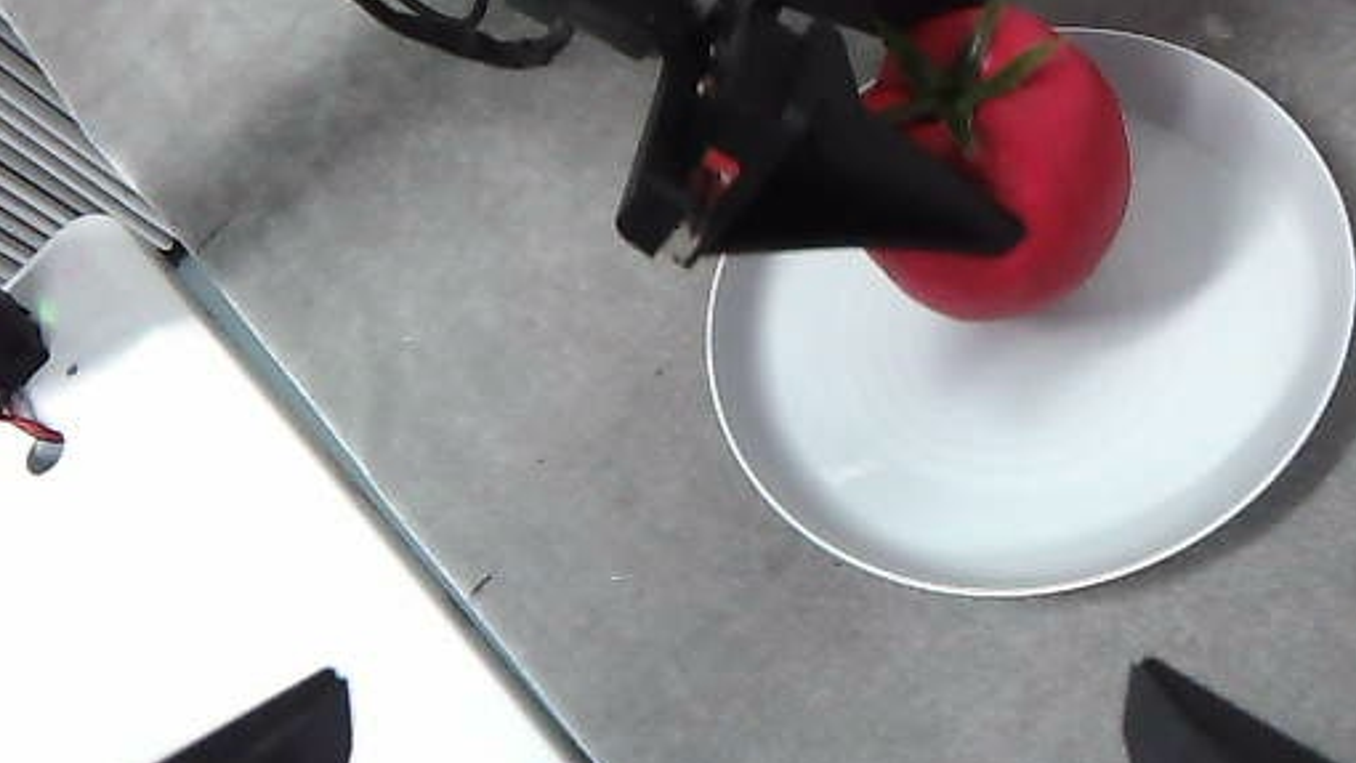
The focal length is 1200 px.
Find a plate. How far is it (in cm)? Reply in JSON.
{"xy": [1040, 455], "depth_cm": 34.6}
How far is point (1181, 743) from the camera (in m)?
0.107
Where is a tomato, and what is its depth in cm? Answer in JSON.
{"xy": [1046, 150], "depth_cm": 30.3}
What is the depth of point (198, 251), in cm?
51.3
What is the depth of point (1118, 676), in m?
0.318
